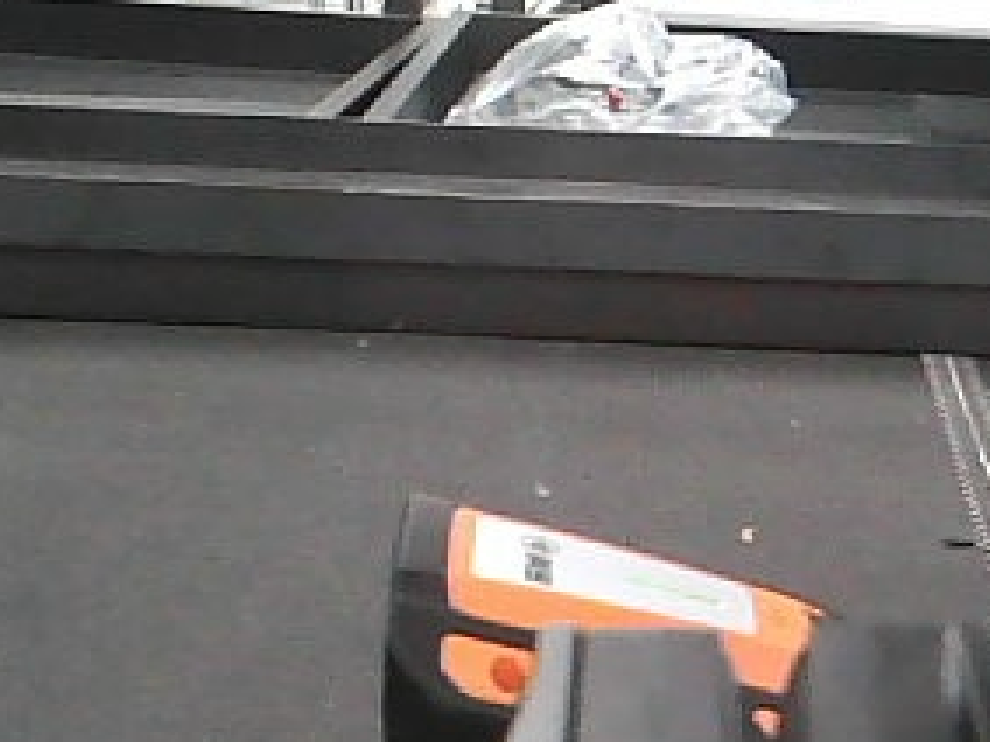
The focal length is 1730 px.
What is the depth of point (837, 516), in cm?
73.4
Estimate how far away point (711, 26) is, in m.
1.97
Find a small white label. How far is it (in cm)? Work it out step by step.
Location: (519, 551)
Endpoints: (474, 544), (755, 606)
Apparent span = √((755 - 474)² + (606 - 544)²) = 288 px
Actual span ≈ 5.7 cm
Depth = focal length · actual span / apparent span = 1730 · 5.7 / 288 = 34.2 cm
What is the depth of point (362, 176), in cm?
112.2
